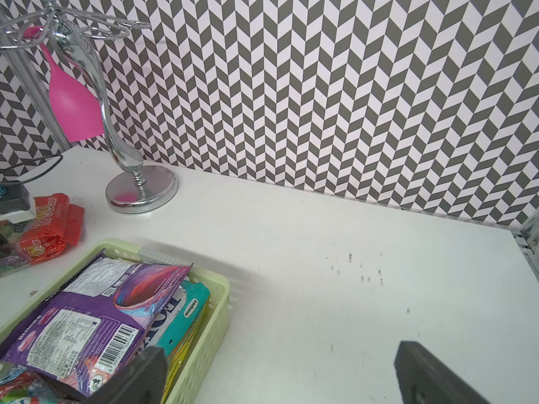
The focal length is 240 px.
Can you confirm the purple candy bag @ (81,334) lies to the right of the end effector?
no
remaining gripper advance to the purple candy bag? A rough figure will do.
11 centimeters
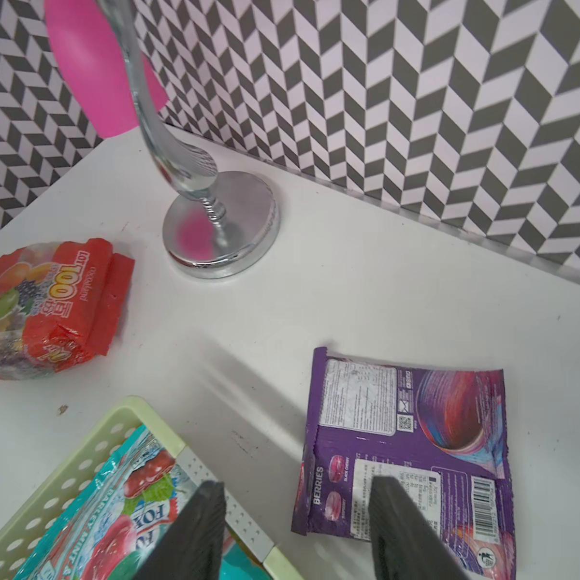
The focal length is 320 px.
Can you confirm the purple candy bag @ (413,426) lies to the right of the end effector?
yes
remaining gripper advance to the purple candy bag? A rough figure will do.
14 centimeters
